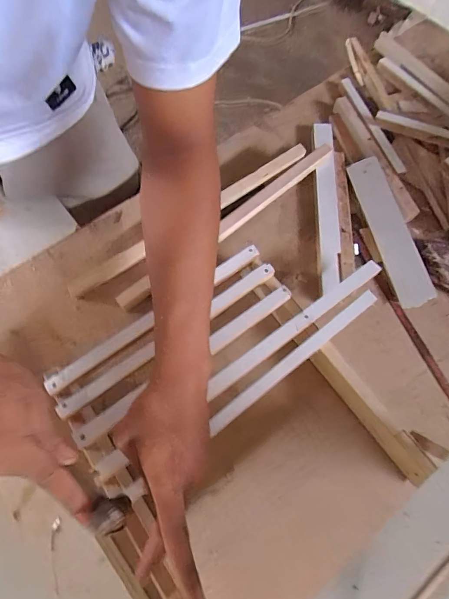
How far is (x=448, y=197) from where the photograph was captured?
53.6 cm

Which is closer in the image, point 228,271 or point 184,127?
point 184,127

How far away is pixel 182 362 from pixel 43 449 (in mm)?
133

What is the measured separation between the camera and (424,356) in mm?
473

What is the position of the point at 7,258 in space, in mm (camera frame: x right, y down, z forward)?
(-309, -58, 492)

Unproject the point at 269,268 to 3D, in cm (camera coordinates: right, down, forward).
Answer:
(5.6, -3.9, 43.3)

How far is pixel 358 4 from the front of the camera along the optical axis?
2079mm

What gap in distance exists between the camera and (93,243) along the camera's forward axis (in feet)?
1.678

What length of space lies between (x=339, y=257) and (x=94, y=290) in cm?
35.5

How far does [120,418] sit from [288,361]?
19.1 cm

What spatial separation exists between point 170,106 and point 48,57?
0.103 m

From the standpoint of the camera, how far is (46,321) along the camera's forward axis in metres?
0.460

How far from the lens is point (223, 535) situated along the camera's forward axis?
37.6cm

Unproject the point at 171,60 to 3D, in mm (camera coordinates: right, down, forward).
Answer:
(-41, -186, 269)

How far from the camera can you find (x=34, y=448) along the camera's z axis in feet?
0.913

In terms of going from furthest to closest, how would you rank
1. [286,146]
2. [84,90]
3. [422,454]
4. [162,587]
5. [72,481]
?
[286,146] > [84,90] > [422,454] > [162,587] > [72,481]

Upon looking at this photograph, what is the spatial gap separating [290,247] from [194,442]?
0.333 m

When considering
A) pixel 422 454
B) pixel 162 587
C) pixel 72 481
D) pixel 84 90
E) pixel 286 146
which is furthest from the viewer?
pixel 286 146

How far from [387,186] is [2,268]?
1.905 feet

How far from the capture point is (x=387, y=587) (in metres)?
0.282

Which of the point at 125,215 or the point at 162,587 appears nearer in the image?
the point at 162,587

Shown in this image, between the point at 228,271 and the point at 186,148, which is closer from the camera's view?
the point at 186,148

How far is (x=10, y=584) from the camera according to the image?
0.337m
